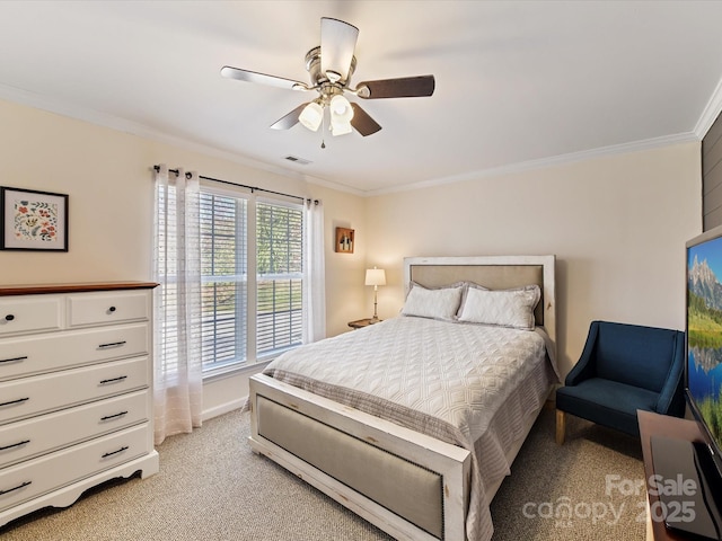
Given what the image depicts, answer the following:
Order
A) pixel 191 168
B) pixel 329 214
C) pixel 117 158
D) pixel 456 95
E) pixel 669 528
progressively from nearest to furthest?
pixel 669 528 < pixel 456 95 < pixel 117 158 < pixel 191 168 < pixel 329 214

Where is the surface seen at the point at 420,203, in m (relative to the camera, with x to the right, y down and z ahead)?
(0.76, -0.86, 4.15)

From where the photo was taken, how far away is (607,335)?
2.68 m

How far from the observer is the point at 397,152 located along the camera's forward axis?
10.0 feet

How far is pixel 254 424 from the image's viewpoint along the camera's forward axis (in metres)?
2.30

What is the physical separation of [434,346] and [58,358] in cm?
235

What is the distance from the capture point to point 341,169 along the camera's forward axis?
3.60 m

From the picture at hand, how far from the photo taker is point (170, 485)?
2021mm

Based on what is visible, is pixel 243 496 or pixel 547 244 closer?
pixel 243 496

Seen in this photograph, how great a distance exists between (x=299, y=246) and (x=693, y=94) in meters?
3.39

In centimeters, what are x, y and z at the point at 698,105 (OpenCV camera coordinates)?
(222, -108, 211)

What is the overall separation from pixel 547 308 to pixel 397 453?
2294mm

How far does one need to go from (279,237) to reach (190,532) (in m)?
2.57

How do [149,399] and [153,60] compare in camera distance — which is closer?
[153,60]

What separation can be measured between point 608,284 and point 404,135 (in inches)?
89.7

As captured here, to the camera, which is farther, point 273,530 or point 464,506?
point 273,530

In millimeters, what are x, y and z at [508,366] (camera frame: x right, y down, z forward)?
(941, 617, 2059)

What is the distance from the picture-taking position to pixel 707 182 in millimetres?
2426

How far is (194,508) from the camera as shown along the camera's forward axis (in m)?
1.82

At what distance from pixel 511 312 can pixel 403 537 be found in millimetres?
2087

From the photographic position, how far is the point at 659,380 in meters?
2.37

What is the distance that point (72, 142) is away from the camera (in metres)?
2.20

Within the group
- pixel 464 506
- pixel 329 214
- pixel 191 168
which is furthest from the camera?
pixel 329 214
